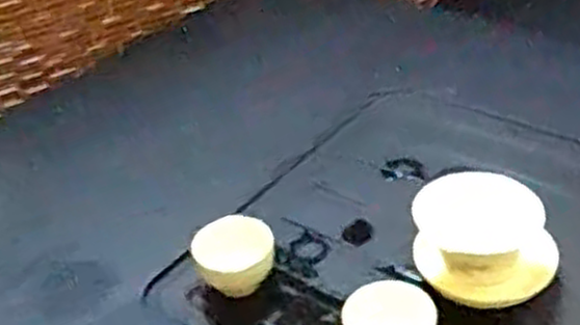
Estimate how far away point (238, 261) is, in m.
0.600
